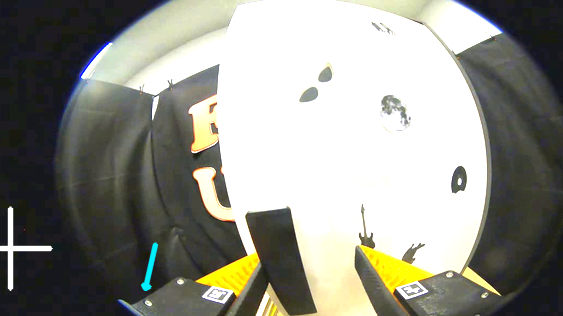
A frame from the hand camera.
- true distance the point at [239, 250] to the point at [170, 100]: 102.2 cm
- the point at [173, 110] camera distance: 85.2 cm
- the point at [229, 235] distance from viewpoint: 72.3 cm
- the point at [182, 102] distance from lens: 84.2 cm
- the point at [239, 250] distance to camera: 71.3 cm
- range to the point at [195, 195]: 76.8 cm
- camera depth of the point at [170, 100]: 86.6 cm
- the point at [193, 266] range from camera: 71.2 cm
